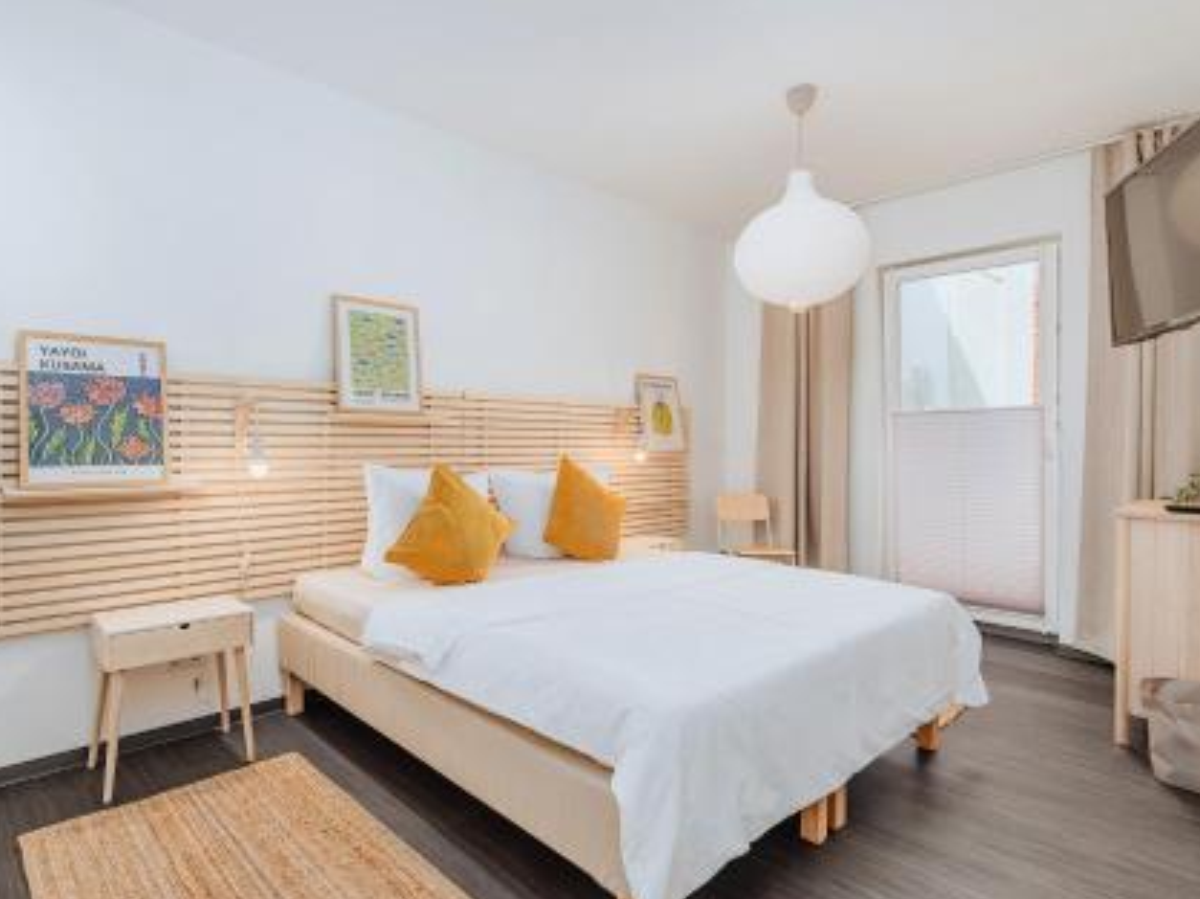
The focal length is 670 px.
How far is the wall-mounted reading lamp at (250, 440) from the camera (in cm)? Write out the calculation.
Endpoints: (240, 401), (257, 479)
Actual span ≈ 34.6 cm
Span in pixels = sqrt((257 - 240)^2 + (479 - 401)^2) = 80 px
Distance from the camera = focal length * actual span / span in pixels = 670 * 34.6 / 80 = 289.8 cm
